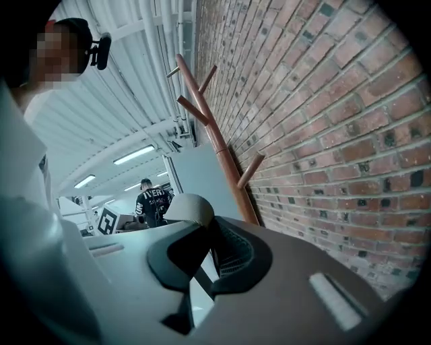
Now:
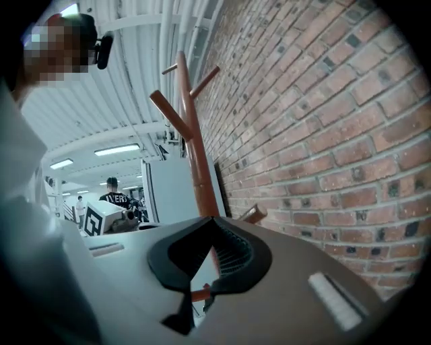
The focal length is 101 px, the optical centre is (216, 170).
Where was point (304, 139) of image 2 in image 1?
[300, 106]
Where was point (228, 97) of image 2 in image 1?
[228, 82]
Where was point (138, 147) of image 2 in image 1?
[153, 148]
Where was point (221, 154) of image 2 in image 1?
[232, 136]
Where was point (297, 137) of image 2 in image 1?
[294, 106]
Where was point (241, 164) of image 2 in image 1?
[252, 141]
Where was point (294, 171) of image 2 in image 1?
[297, 136]
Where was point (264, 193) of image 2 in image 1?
[276, 162]
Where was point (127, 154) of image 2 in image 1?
[144, 157]
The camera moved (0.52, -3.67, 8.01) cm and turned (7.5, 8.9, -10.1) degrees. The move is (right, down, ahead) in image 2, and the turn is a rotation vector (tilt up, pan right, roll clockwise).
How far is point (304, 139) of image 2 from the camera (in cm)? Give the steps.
In image 1: (300, 106)
Lens distortion: too large to triangulate
Estimated depth ≈ 25.3 cm
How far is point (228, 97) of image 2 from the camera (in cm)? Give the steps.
In image 1: (228, 82)
Lens distortion: too large to triangulate
Estimated depth ≈ 56.8 cm
